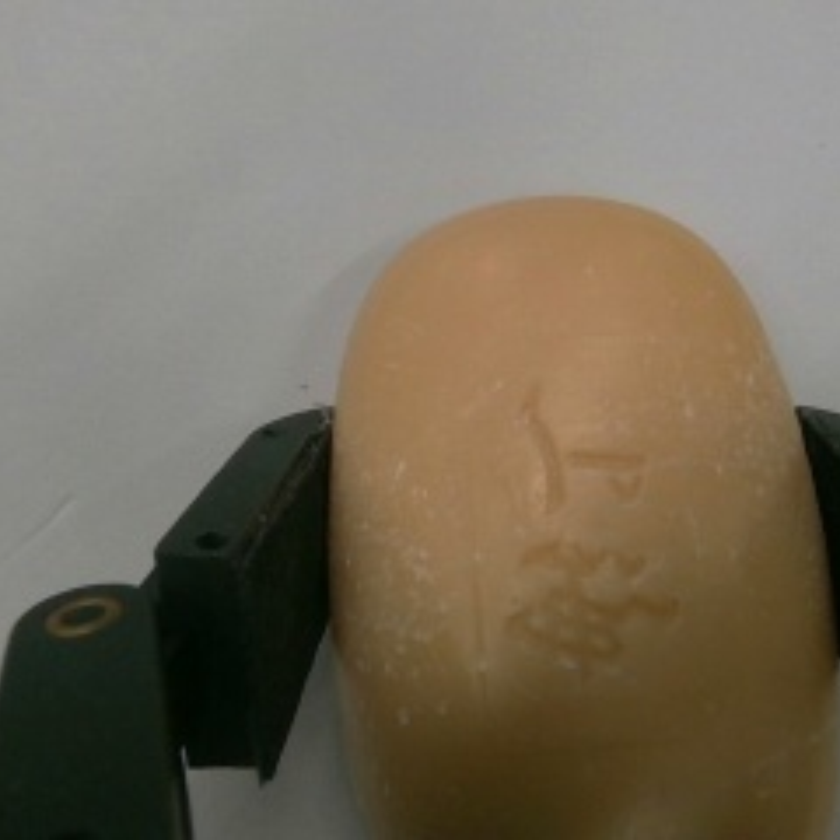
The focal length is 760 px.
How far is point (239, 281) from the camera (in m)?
0.12
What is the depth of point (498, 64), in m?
0.13
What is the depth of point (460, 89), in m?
0.13
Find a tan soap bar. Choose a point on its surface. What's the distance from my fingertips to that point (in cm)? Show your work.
Where the fingertips would meet: pixel (552, 463), depth ≈ 11.2 cm
Tan soap bar: pixel (582, 610), depth ≈ 6.8 cm
Ahead = object depth − fingertip depth = 6.8 − 11.2 = -4.4 cm
Right of the fingertips ≈ -0.1 cm
Down from the fingertips ≈ 1.1 cm
Straight-line distance = √(ahead² + right² + down²) = √((-4.4)² + (-0.1)² + 1.1²) = 4.5 cm
